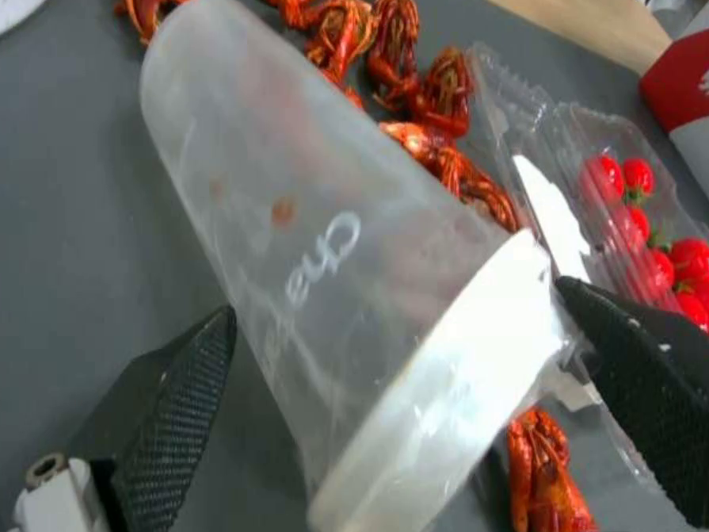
1. Which one is deeper in the image, point (13, 124) or point (4, 335)? Tell me briefly.
Farther: point (13, 124)
2. Which one is deeper in the image, point (81, 133) or point (142, 327)? Tell me briefly.
Farther: point (81, 133)
3. Which one is deeper in the image, point (3, 334) or point (62, 216)? Tell me briefly.
Farther: point (62, 216)
4. does point (684, 289) exceed 25 inches in distance from the camera
(yes/no)
No
5. From point (684, 289), how far is point (62, 216), in inches? No need to be exact. Answer in a sentence.
I'd say 14 inches.
